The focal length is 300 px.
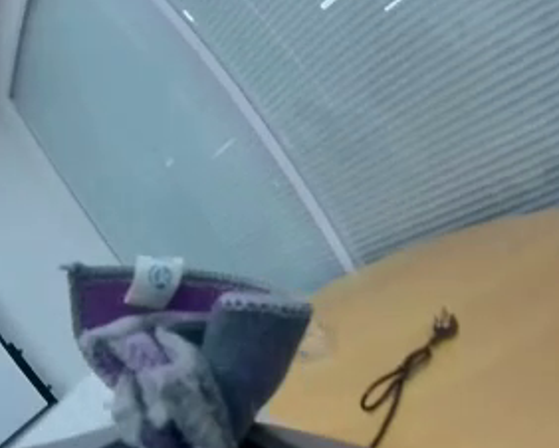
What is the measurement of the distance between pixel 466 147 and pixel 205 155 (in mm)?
696

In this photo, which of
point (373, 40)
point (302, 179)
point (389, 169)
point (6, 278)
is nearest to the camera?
point (373, 40)

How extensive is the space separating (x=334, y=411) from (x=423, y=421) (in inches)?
5.13

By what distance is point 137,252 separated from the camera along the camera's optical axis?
129.8 cm

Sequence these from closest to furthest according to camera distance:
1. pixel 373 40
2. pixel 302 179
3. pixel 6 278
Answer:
1. pixel 373 40
2. pixel 302 179
3. pixel 6 278

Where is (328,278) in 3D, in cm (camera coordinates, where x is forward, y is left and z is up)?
(90.7, -14.9, -16.2)

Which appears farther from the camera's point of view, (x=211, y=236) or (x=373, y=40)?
(x=211, y=236)

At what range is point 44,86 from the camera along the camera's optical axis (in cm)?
109.3

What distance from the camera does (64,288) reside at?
1253 mm

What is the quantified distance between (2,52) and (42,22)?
1.730ft

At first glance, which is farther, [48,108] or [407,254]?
[48,108]

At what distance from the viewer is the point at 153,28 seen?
31.19 inches

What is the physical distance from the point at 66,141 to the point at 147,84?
2.156 ft

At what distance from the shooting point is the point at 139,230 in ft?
3.985

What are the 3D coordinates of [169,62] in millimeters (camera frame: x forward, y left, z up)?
(824, 308, 499)

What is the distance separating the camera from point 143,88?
0.901 meters

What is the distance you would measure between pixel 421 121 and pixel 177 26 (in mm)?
676

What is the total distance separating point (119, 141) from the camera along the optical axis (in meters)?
1.047

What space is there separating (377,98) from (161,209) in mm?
831

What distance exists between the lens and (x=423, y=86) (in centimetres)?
61.3

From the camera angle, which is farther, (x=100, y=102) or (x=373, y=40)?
(x=100, y=102)

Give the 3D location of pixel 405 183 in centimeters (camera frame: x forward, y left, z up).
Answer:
(71.3, -29.7, 9.8)

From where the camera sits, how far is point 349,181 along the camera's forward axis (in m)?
0.770
